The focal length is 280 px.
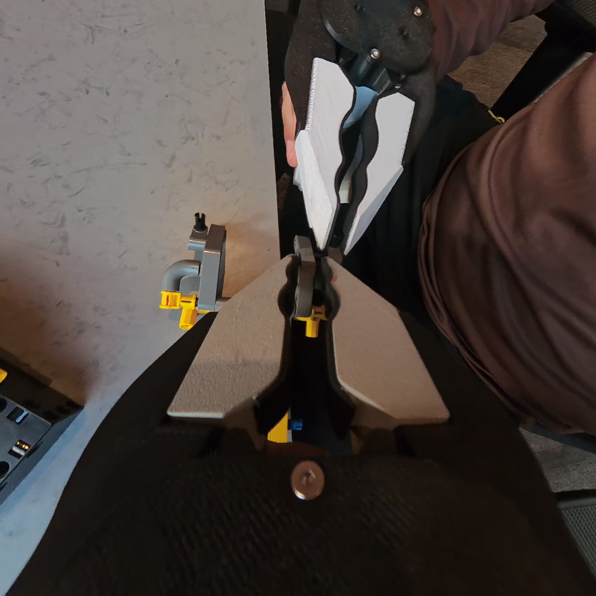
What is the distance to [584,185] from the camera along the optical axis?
0.183 metres

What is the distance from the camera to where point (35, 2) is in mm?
151

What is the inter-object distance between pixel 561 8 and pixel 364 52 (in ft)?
1.021

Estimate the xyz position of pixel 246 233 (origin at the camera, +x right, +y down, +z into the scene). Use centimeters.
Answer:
(-3.0, -3.9, 16.5)

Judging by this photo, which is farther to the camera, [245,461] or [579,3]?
[579,3]

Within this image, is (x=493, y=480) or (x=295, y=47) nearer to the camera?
(x=493, y=480)

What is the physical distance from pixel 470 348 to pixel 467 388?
256 mm

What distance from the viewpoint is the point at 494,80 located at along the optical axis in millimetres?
1181

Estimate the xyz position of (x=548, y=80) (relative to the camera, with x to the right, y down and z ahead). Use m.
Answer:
(0.341, -0.298, 0.348)

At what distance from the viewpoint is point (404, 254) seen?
0.328 metres

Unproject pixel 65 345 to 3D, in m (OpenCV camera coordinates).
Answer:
(-0.110, 0.022, 0.140)

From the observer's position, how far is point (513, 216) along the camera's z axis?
0.222 meters

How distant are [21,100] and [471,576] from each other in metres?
0.242

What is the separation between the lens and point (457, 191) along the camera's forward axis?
0.273m

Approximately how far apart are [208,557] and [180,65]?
0.737 ft

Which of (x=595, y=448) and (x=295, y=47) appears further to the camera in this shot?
(x=595, y=448)

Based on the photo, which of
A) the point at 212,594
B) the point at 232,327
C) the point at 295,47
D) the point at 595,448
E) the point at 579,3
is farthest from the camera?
the point at 595,448

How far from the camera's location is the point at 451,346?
29.9 centimetres

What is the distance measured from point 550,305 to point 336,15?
24.4cm

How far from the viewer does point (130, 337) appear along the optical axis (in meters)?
0.146

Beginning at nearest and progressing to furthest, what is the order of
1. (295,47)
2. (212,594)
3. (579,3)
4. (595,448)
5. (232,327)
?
(212,594) < (232,327) < (295,47) < (579,3) < (595,448)

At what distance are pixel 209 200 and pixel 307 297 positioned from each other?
84 mm

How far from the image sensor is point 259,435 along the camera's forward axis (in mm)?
76
